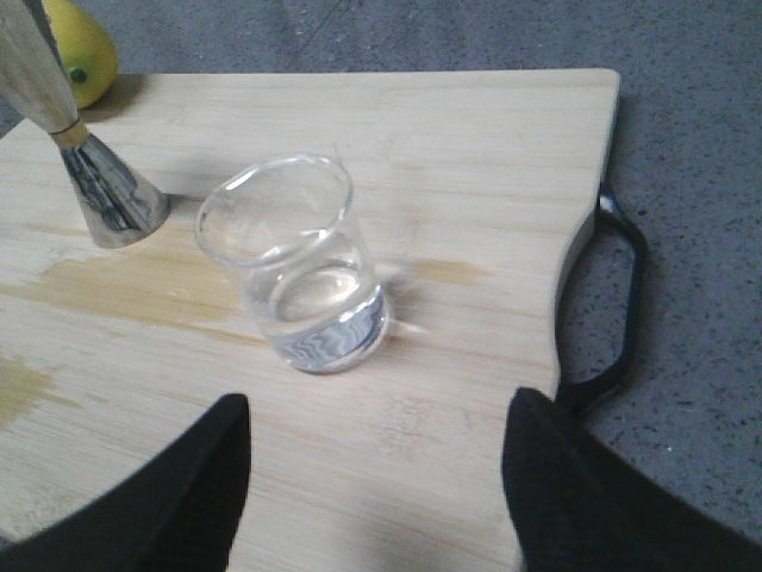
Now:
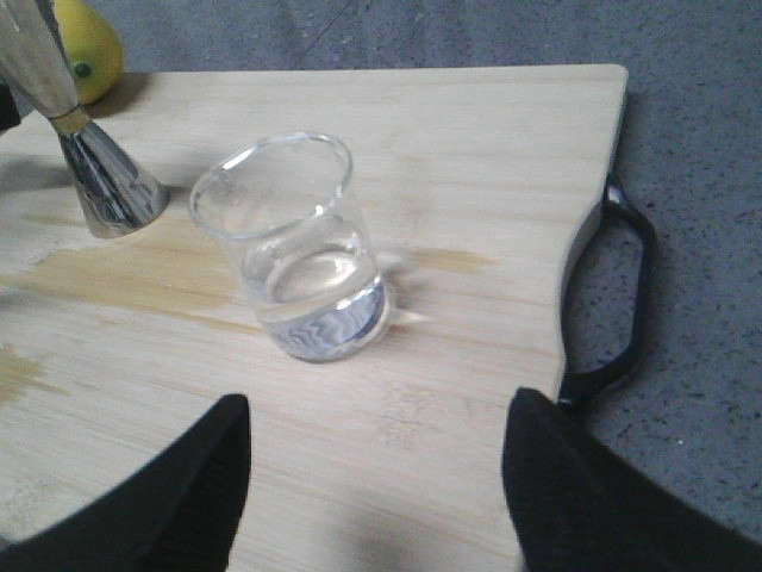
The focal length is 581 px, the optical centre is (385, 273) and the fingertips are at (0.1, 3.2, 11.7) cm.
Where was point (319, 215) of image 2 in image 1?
[323, 239]
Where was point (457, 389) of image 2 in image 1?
[456, 400]
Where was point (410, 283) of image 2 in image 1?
[408, 294]
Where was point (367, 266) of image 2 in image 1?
[368, 282]
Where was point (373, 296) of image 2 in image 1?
[373, 308]
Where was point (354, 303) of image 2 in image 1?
[355, 316]
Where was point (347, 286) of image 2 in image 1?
[349, 303]
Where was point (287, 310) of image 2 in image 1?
[291, 326]
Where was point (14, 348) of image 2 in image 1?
[25, 360]
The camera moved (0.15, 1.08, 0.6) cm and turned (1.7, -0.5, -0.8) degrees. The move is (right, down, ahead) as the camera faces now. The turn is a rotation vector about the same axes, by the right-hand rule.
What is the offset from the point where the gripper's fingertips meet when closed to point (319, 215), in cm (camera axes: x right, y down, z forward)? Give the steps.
Same point in image 1: (323, 239)
Lens distortion: small
Without the rotation = (323, 239) rotated by (-1.7, 0.5, 0.8) degrees = (329, 255)
Parallax in y = 255 - 215 = 40 px
Pixels from centre = 255 - 273 = -18 px
Depth = (focal length * move down - pixels from centre * move ahead) / parallax = (581 * 1.08 - (-18) * 0.6) / 40 = (627.48 - (-10.8)) / 40 = 638.28 / 40 = 16.0 cm
Right of the camera = (x - centre x) * depth / focal length = (319 - 385) * 16.0 / 581 = -1.8 cm
Down from the camera = (y - centre y) * depth / focal length = (215 - 273) * 16.0 / 581 = -1.6 cm
From the fingertips = (right, down, depth) - fingertips = (-1.8, -1.6, 16.0) - (0.1, 3.2, 11.7) = (-1.9, -4.8, 4.3) cm
If I closed now, would that point be between the fingertips? no
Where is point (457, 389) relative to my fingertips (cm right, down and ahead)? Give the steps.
Same point in image 1: (456, 400)
Lens distortion: small
Without the rotation = (456, 400) rotated by (-1.7, 0.5, 0.8) degrees = (460, 419)
Parallax in y = 419 - 389 = 30 px
Pixels from centre = 419 - 273 = 146 px
Depth = (focal length * move down - pixels from centre * move ahead) / parallax = (581 * 1.08 - 146 * 0.6) / 30 = (627.48 - 87.6) / 30 = 539.88 / 30 = 18.0 cm
Right of the camera = (x - centre x) * depth / focal length = (457 - 385) * 18.0 / 581 = 2.2 cm
Down from the camera = (y - centre y) * depth / focal length = (389 - 273) * 18.0 / 581 = 3.6 cm
From the fingertips = (right, down, depth) - fingertips = (2.2, 3.6, 18.0) - (0.1, 3.2, 11.7) = (2.1, 0.4, 6.3) cm
If I closed now, would that point be between the fingertips? no
